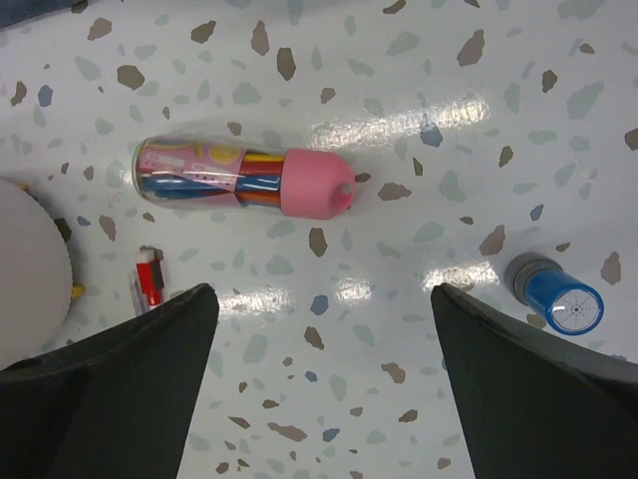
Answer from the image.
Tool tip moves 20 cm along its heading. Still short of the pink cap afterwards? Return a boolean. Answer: false
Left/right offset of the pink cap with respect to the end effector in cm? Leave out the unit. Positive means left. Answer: 0.4
